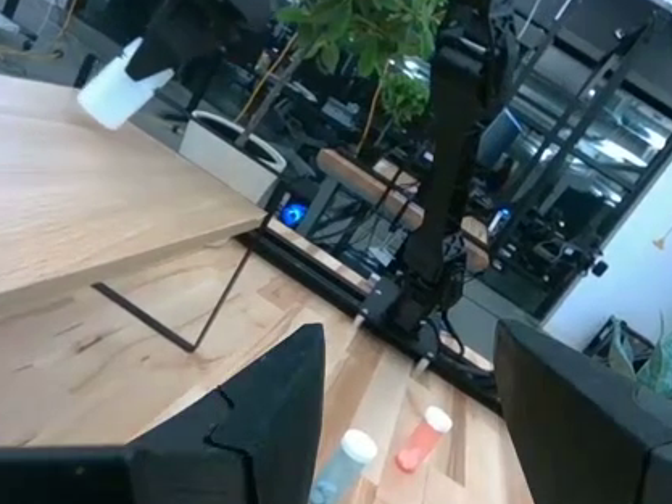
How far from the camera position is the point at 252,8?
31.1 cm

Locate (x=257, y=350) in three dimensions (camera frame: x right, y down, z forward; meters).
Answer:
(-0.080, 0.101, 0.540)

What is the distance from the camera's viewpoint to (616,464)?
0.062m

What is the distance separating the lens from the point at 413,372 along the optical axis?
0.696 m

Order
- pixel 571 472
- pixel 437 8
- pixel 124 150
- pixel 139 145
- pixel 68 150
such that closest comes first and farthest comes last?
pixel 571 472 → pixel 68 150 → pixel 124 150 → pixel 139 145 → pixel 437 8

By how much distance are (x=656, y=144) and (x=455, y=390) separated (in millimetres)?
4083

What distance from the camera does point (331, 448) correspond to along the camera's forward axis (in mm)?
461

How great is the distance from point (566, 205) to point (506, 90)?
157.33 inches

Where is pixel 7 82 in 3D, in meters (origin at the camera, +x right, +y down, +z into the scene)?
(-0.227, -0.117, 0.370)

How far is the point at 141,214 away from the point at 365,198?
6.890 feet

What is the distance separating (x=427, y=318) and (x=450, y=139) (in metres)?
0.288

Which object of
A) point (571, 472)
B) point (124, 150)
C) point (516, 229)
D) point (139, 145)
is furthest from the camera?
point (516, 229)

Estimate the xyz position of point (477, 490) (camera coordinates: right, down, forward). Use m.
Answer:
(0.146, 0.246, 0.527)

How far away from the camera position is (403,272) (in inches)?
29.56

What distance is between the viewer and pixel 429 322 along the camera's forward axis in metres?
0.783

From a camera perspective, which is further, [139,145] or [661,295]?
[661,295]

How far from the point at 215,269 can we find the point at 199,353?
7.27 inches

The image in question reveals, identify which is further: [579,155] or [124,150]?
[579,155]

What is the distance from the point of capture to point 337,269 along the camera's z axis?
863 mm

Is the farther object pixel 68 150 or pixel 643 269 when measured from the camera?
pixel 643 269

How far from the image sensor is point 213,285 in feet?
2.004

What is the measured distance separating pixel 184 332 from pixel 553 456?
1.498 feet

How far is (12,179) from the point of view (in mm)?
260
